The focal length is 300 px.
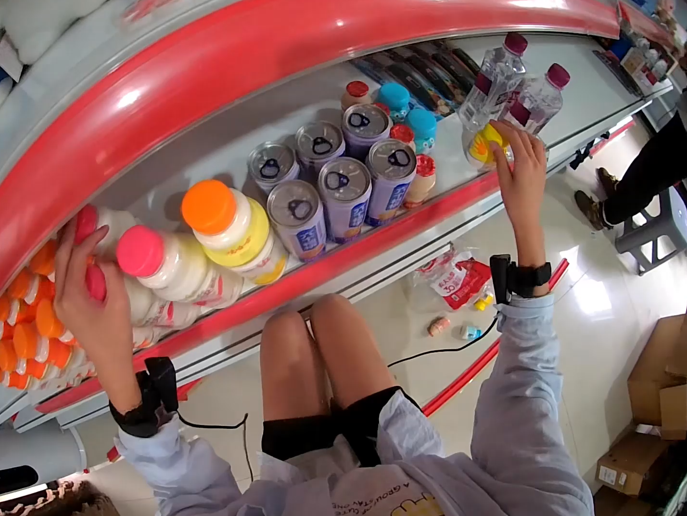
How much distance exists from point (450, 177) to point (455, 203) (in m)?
0.04

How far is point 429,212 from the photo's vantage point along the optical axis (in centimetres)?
41.1

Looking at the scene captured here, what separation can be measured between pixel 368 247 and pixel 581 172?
1667 millimetres

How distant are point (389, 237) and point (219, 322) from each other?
10.21 inches

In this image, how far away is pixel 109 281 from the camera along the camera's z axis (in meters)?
0.19

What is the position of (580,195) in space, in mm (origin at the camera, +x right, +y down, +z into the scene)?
(1317, -342, 1222)

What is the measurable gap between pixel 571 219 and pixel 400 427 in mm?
1610

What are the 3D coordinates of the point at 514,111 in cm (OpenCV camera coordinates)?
(25.8, -21.6, 34.8)

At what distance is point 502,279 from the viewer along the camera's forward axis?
1.228 ft

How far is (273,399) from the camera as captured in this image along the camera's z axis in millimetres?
525

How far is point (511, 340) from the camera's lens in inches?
13.60

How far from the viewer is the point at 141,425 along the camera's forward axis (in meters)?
0.20

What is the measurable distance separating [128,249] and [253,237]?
10.5 cm

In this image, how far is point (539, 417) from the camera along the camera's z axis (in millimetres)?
241

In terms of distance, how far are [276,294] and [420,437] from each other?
0.37m

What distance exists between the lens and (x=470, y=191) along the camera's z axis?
42.2cm

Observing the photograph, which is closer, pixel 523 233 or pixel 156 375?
pixel 156 375

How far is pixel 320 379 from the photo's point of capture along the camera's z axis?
0.57 m

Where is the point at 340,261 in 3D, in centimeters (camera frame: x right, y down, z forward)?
(-0.3, 0.4, 39.5)
